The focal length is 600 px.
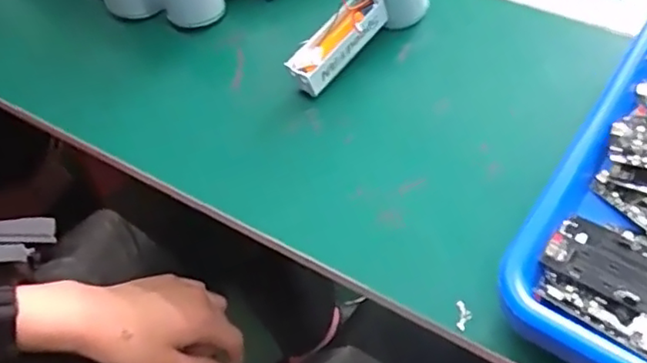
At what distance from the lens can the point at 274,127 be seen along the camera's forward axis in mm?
534

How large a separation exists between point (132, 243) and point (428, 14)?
1.096ft

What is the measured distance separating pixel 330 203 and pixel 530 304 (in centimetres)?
24.3

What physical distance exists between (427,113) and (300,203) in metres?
0.144

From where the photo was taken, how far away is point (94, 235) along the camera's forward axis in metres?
0.589

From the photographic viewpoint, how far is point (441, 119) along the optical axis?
1.623ft

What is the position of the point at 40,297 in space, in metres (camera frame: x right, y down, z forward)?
(-0.206, 0.085, 0.501)

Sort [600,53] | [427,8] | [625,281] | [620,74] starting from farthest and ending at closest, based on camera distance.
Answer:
[427,8] > [600,53] > [620,74] > [625,281]

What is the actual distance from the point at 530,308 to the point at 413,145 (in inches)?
8.34

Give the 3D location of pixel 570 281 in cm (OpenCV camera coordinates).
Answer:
(14.6, 6.0, 34.3)

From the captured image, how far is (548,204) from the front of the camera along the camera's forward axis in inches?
13.85

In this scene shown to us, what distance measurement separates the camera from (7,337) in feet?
1.533

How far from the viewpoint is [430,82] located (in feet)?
1.614

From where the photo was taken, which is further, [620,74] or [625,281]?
[620,74]

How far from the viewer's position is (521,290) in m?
0.325

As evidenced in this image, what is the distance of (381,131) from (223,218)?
0.468 feet

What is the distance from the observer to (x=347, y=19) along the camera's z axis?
49.2cm

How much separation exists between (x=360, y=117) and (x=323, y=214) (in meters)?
0.097

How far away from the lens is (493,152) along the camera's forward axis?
493 millimetres

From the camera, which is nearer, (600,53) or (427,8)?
(600,53)

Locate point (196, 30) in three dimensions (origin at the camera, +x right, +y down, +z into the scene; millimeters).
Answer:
(-115, -142, 585)

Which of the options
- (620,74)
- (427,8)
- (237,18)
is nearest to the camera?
(620,74)
